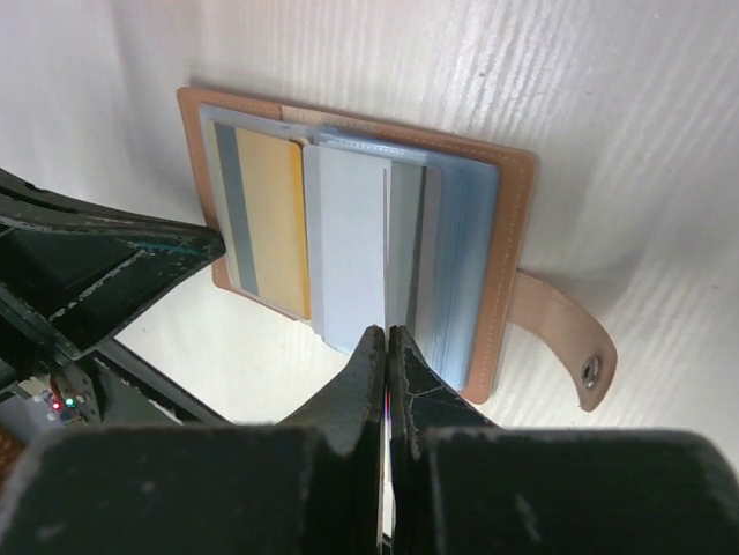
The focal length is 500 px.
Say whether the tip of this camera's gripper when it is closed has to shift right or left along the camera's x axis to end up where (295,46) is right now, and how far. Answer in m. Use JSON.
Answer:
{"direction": "left", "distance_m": 0.033}

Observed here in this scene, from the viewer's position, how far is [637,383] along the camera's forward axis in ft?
0.545

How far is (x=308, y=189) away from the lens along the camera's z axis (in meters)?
0.201

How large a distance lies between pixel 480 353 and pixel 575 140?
3.49 inches

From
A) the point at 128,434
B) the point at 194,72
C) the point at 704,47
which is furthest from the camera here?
the point at 194,72

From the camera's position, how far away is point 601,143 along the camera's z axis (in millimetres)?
142

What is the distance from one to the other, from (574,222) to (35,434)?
720 millimetres

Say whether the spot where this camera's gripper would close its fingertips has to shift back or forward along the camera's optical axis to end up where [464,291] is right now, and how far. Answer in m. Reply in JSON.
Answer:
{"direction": "forward", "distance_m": 0.036}

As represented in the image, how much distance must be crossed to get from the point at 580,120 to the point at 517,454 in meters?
0.135

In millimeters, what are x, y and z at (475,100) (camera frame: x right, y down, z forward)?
(34, -57, 158)

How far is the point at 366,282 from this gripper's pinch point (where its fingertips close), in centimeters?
5.5

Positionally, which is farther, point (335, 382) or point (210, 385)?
point (210, 385)

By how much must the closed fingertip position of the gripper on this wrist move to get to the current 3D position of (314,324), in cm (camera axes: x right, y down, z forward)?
(-3.0, 0.4, 8.4)

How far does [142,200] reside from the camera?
288 mm

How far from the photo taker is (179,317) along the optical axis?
0.321 metres

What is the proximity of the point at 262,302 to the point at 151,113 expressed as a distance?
108 mm

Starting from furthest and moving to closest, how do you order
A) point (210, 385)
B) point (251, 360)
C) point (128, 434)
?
point (210, 385)
point (251, 360)
point (128, 434)

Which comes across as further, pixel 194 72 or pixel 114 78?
pixel 114 78

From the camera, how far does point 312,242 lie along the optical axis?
21.2 cm

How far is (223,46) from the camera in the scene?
20.7cm

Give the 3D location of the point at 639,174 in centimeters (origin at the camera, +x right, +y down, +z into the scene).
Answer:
(7.8, -3.0, 13.9)

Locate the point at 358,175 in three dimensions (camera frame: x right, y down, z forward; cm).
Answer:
(-0.4, -3.7, 18.4)

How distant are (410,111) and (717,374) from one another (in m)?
0.130

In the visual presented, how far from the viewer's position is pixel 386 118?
7.04 inches

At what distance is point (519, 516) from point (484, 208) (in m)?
0.145

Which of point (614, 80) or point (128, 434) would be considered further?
point (614, 80)

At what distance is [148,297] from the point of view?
0.795 feet
